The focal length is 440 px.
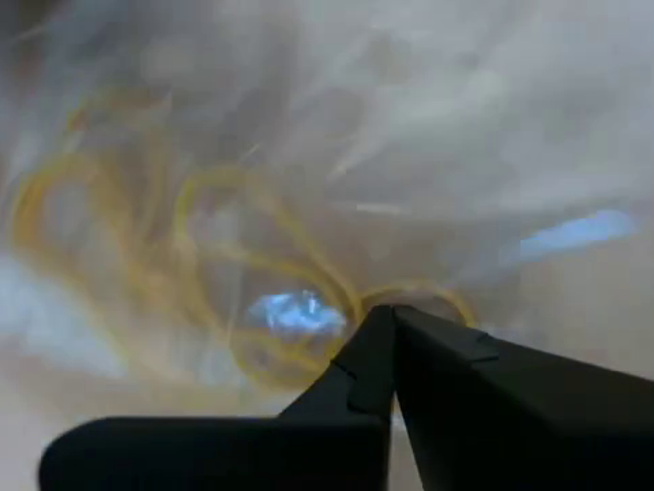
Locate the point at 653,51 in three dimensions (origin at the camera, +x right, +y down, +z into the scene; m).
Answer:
(0.057, -0.034, 0.074)

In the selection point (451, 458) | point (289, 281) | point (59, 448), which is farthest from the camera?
point (289, 281)

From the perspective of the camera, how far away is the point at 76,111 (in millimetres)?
112

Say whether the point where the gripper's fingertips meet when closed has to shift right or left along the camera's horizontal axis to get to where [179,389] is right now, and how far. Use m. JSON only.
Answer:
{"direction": "left", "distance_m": 0.053}

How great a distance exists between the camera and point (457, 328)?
86 millimetres

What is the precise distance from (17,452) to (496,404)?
0.117m

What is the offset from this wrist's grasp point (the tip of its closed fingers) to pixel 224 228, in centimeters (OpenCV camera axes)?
(-4.1, -2.3, 0.1)

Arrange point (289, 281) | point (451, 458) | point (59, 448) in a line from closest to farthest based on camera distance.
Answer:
1. point (59, 448)
2. point (451, 458)
3. point (289, 281)

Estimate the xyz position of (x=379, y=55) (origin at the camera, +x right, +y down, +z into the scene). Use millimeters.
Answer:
(10, -37, 85)

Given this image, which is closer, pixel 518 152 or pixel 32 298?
pixel 518 152

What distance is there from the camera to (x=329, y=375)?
0.068 meters

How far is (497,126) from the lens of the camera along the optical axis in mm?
80

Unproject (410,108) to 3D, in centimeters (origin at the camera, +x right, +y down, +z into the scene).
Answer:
(1.6, -2.6, 8.4)

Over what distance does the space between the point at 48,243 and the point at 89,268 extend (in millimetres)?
12

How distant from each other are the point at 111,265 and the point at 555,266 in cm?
10.3

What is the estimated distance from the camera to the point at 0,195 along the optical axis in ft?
0.376

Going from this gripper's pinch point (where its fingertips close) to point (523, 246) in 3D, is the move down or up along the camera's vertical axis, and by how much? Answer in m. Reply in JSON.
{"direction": "up", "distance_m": 0.019}

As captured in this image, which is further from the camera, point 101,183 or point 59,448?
point 101,183

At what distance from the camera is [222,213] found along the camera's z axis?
0.109 meters

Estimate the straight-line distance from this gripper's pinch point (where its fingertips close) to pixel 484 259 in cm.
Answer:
3.2

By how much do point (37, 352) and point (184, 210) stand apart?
0.053m

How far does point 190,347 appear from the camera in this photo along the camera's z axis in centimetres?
11.2

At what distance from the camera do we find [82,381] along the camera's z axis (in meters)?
0.114

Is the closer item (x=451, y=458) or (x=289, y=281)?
(x=451, y=458)

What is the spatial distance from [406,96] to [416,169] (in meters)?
0.014

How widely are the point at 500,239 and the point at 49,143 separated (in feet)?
0.362

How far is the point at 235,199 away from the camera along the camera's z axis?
0.107m
